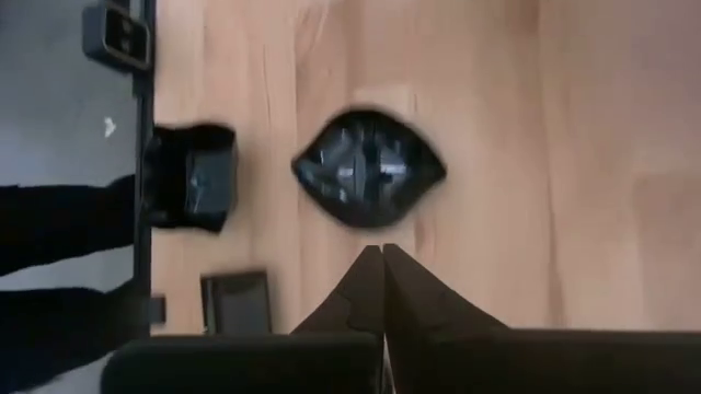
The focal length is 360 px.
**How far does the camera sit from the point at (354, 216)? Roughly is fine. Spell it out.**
Two hundred forty-six millimetres.

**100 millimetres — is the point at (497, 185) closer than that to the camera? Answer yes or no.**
No.

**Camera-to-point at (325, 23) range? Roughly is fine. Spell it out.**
Two hundred ninety-two millimetres.

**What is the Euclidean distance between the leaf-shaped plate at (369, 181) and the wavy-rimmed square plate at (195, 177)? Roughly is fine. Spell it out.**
One hundred fifty-six millimetres.

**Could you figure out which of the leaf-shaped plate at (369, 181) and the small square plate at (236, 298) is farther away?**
The small square plate.

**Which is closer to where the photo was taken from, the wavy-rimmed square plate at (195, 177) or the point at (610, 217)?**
The point at (610, 217).

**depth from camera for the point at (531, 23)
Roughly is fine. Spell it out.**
Two hundred forty-seven millimetres.

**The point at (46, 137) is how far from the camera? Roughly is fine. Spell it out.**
One thousand four hundred ninety-one millimetres.

